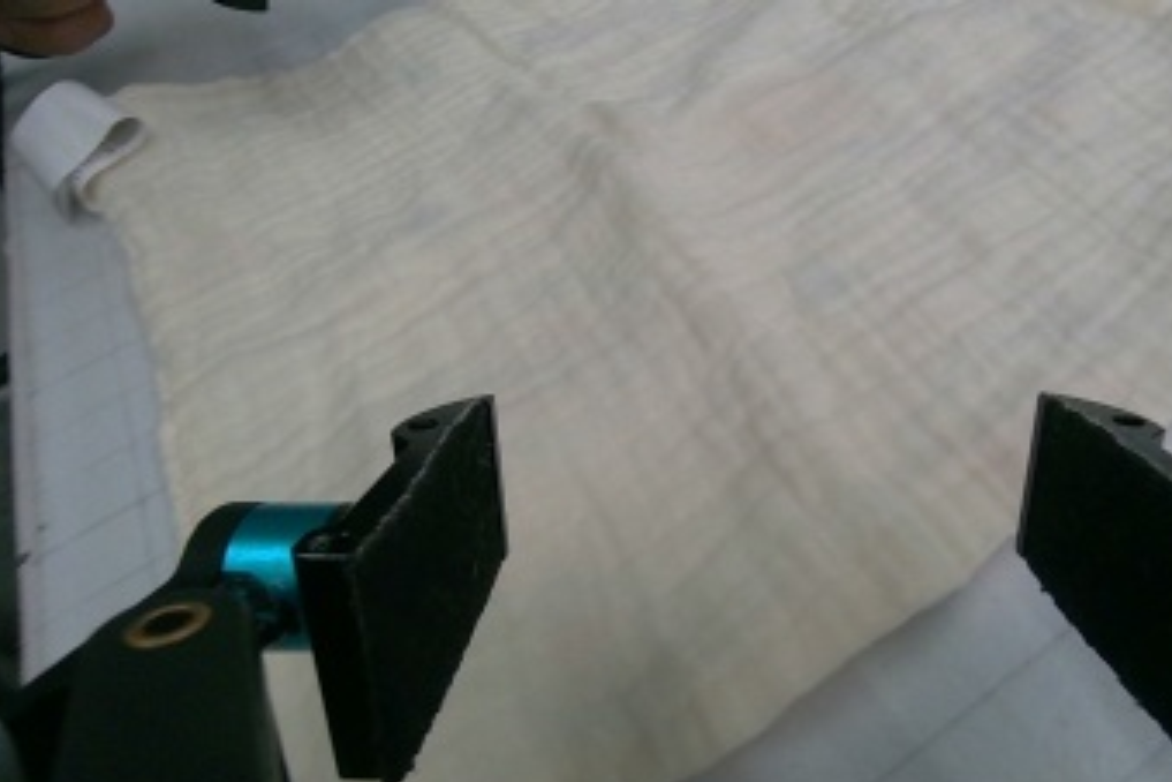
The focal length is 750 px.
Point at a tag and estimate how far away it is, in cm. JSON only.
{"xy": [84, 133], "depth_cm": 25.5}
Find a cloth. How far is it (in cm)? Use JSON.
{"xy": [765, 223], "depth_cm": 18.9}
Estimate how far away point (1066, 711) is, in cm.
11.3
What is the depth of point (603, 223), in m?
0.200
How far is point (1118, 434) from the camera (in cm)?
8.2
